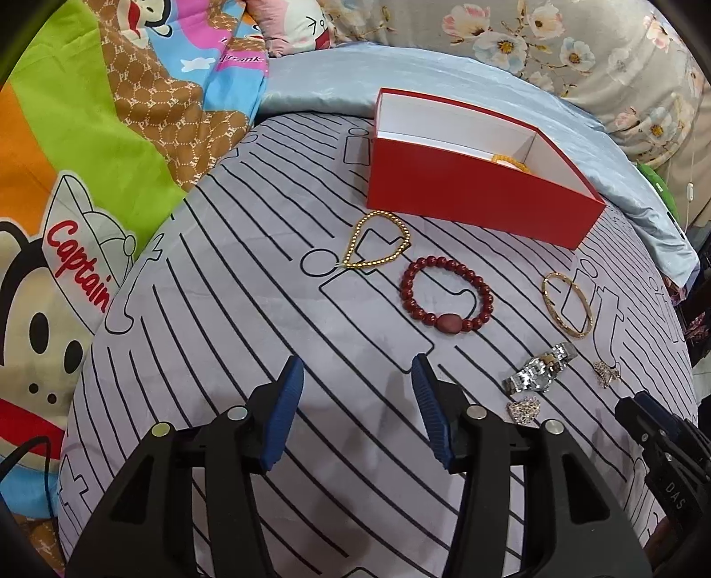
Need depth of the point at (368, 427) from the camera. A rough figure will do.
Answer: roughly 127 millimeters
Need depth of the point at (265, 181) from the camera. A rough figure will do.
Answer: roughly 235 millimeters
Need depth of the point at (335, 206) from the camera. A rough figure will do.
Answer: roughly 219 millimeters
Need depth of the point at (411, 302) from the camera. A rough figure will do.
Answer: roughly 167 millimeters
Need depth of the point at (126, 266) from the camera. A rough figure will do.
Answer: roughly 175 millimeters
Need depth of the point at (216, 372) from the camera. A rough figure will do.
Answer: roughly 135 millimeters
